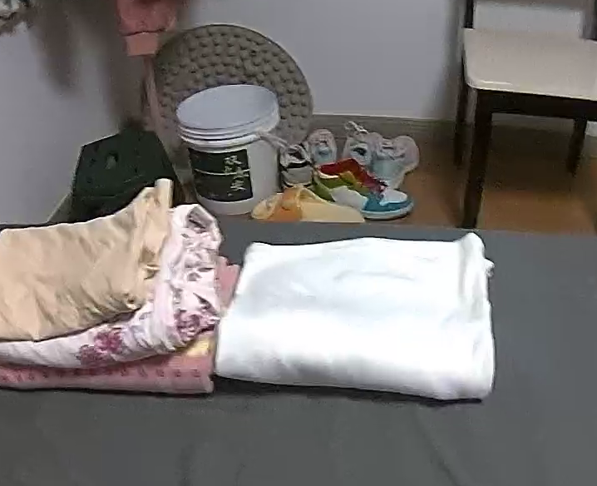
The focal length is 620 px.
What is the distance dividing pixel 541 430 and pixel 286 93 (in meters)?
1.450

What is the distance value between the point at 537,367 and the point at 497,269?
0.439ft

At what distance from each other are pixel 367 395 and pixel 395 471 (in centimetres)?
7.6

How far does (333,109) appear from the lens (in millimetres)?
1804

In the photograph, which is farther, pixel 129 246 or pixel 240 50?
pixel 240 50

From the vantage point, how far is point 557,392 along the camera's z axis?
18.98 inches

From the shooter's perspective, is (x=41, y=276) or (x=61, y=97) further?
(x=61, y=97)

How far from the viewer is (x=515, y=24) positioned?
4.875 feet

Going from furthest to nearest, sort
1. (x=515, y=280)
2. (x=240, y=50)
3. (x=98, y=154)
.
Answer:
(x=240, y=50) → (x=98, y=154) → (x=515, y=280)

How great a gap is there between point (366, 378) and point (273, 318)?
0.289ft

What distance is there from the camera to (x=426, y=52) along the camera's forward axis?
1.643m

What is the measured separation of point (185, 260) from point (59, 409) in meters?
0.178

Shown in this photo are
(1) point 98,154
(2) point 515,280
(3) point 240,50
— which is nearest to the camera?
(2) point 515,280

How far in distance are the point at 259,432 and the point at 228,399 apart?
0.045 metres

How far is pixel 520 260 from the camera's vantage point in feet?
2.024

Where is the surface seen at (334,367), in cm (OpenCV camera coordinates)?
(2.8, 9.8, 47.8)

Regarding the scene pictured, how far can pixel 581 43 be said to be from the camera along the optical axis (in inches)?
54.36

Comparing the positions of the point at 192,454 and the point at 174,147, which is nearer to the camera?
the point at 192,454

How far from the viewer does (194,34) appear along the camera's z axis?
1.680 m

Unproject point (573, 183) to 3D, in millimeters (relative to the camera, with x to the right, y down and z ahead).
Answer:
(764, -190, 1614)

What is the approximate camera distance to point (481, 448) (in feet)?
1.471

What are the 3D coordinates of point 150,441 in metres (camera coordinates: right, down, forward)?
(-0.124, 0.159, 0.477)

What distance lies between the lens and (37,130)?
1.415 meters
